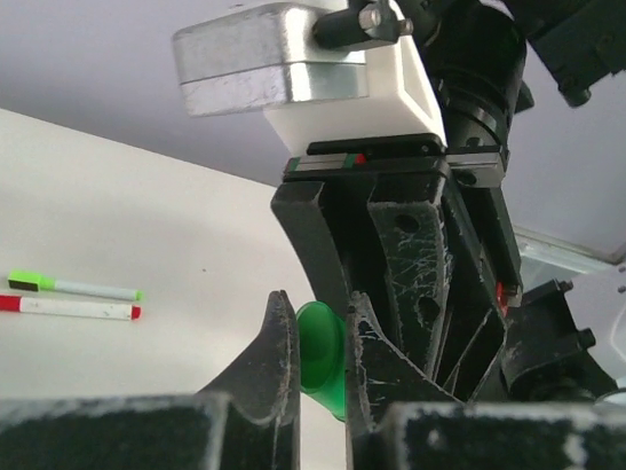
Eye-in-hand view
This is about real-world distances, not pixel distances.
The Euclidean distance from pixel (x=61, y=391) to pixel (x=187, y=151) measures 400 mm.
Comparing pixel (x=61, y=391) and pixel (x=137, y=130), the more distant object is pixel (x=137, y=130).
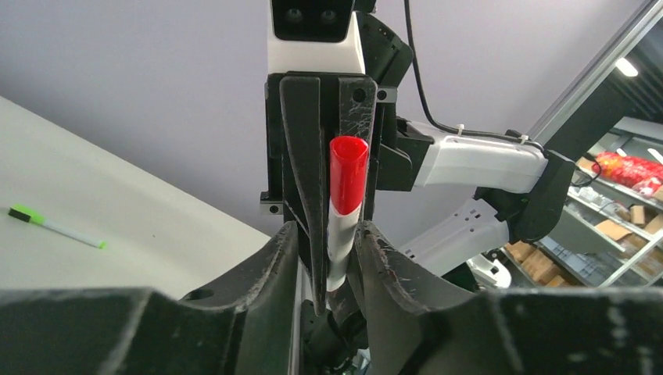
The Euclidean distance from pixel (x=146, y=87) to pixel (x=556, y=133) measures 865 mm.
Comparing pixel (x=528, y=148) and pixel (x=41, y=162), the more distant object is pixel (x=41, y=162).
